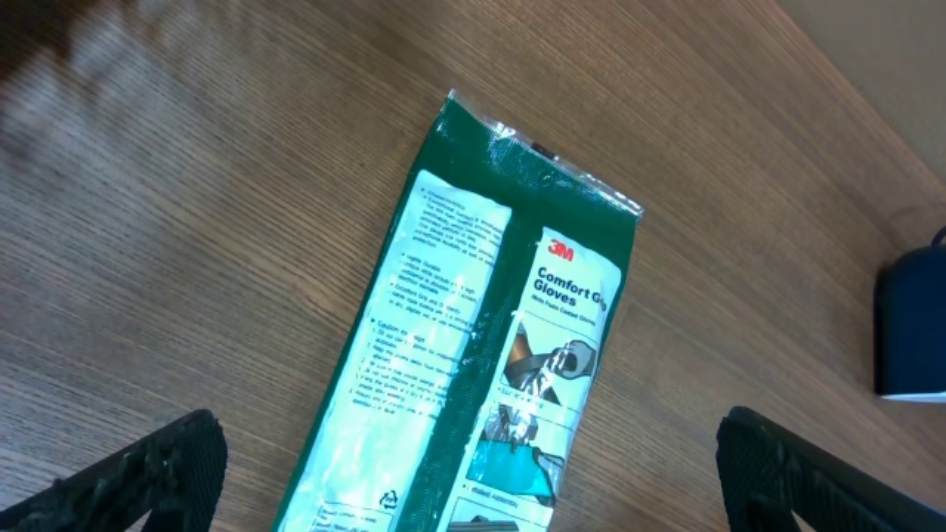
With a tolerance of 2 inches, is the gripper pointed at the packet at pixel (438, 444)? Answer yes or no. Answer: No
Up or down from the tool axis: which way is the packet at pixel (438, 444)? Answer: Down
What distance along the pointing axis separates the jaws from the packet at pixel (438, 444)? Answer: About 3.6 inches
